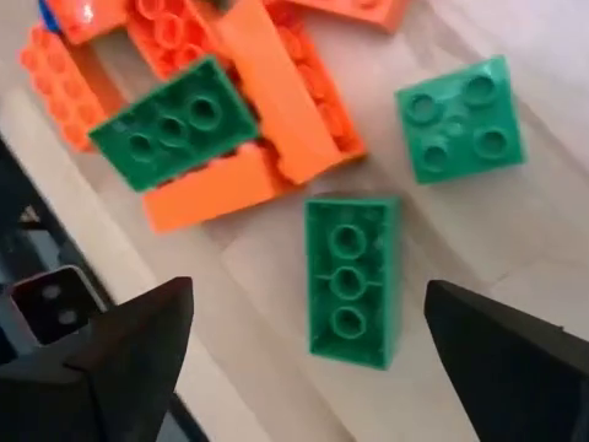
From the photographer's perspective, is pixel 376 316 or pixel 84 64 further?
pixel 84 64

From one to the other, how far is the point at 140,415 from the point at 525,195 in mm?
133

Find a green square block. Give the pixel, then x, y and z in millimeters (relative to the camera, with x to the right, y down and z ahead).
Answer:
(459, 119), at (51, -31, 124)

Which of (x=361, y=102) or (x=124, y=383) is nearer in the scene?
(x=124, y=383)

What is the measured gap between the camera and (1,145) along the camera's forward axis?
266mm

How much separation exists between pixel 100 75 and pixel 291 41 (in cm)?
11.6

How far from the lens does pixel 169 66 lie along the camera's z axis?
16.5 cm

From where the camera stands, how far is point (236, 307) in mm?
202

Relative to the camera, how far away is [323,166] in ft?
0.44

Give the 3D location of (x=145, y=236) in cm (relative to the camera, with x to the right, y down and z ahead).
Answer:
(-8.6, 0.9, 22.4)

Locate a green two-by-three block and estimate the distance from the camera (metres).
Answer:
(350,281), 0.153 metres

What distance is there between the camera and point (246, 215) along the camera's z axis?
189 millimetres

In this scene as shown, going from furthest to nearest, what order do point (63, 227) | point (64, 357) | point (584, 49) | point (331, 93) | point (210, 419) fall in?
point (63, 227) → point (210, 419) → point (331, 93) → point (584, 49) → point (64, 357)

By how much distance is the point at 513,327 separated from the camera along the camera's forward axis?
0.253ft

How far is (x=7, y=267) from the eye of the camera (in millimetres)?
264

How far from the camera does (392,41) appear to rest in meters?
0.15

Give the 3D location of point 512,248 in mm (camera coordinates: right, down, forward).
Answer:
(76, 10, 142)

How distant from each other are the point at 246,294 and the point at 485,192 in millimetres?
117

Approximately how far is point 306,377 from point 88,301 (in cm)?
14.0
